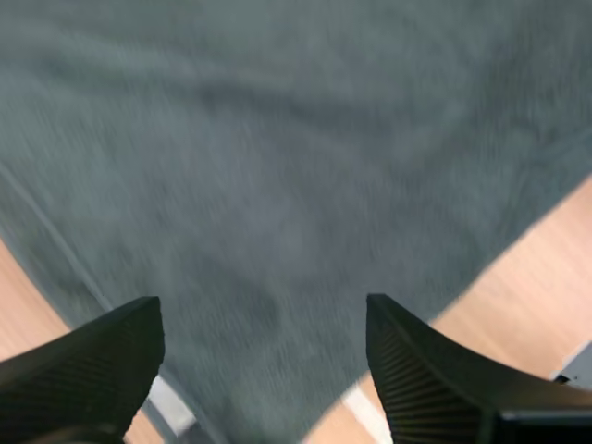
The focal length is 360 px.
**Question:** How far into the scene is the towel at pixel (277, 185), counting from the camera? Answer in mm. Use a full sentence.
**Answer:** The towel at pixel (277, 185) lies at roughly 210 mm from the camera.

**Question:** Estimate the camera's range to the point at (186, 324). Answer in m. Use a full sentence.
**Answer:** The estimated depth of the point at (186, 324) from the camera is 0.200 m.

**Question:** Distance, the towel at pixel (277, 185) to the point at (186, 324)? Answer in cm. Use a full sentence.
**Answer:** From the towel at pixel (277, 185) to the point at (186, 324) it is 9.3 cm.

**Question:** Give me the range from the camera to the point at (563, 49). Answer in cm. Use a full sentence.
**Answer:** The point at (563, 49) sits 22.6 cm from the camera.

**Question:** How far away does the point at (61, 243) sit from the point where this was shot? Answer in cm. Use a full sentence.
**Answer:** The z-distance from the camera to the point at (61, 243) is 20.0 cm.

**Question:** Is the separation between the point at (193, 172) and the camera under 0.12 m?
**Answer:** no

